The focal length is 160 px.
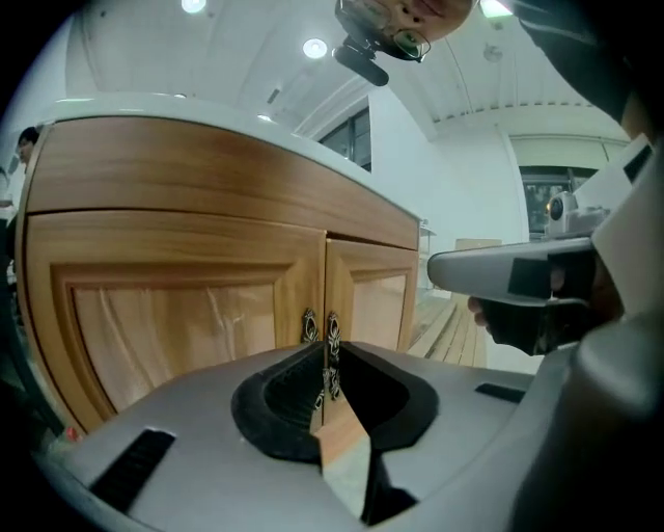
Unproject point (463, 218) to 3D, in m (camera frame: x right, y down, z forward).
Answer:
(1.793, -0.598, 1.757)

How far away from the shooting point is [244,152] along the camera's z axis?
0.10m

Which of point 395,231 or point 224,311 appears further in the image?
point 395,231

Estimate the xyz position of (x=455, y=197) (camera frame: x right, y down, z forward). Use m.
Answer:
(1.755, -0.918, 1.813)

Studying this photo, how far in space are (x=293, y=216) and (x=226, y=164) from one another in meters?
0.07

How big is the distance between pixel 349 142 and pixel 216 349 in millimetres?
5288

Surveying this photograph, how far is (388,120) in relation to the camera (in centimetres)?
255.8

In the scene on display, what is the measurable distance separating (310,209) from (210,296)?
116 millimetres

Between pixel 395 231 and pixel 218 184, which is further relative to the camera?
pixel 395 231

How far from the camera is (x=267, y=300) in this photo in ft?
0.42

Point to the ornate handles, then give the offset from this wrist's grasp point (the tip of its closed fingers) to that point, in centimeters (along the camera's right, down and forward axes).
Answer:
[332,330], offset (-0.9, 2.4, 5.6)

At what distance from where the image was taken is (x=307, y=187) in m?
0.14

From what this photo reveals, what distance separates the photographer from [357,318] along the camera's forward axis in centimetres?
21.6

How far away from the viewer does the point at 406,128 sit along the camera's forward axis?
2.29m

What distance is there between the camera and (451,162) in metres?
1.79

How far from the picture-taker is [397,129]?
2.43m

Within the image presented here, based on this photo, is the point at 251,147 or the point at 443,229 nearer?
the point at 251,147

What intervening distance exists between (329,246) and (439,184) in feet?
8.88
